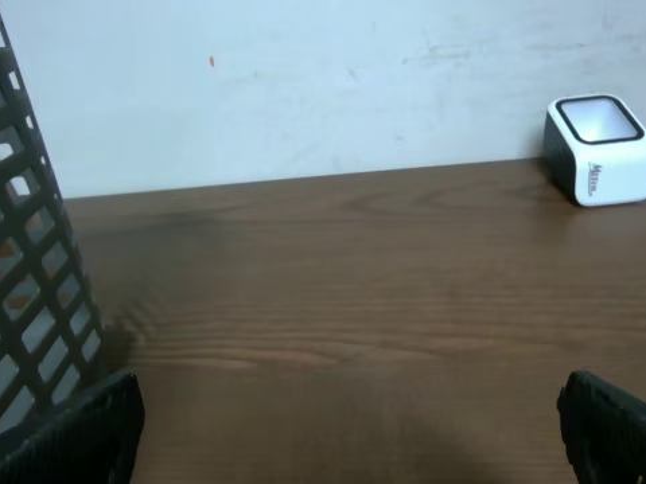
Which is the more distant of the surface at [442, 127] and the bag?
Not in frame.

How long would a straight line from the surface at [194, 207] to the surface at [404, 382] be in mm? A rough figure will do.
389

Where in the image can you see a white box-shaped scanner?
[602, 148]

